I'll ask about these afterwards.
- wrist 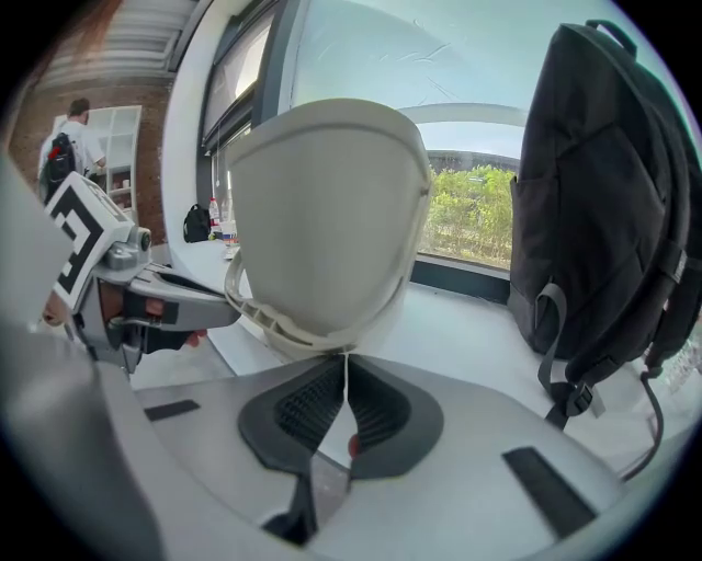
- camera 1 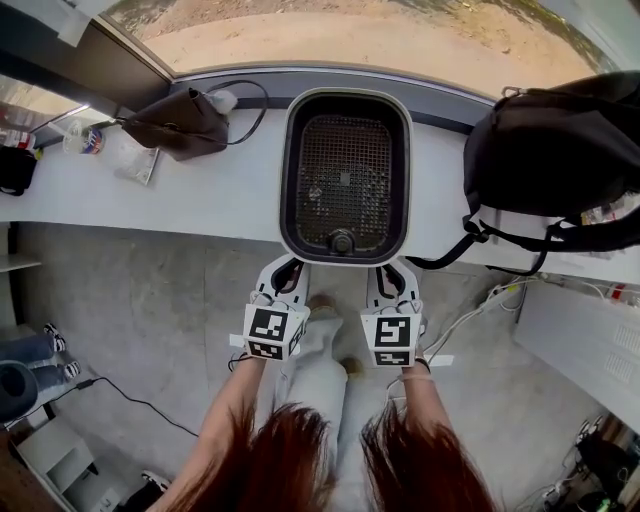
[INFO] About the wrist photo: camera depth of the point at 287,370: 7.6 centimetres
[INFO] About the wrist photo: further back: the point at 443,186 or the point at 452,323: the point at 443,186
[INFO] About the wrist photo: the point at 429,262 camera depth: 31.6 centimetres
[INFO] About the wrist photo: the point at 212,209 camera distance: 86.2 centimetres
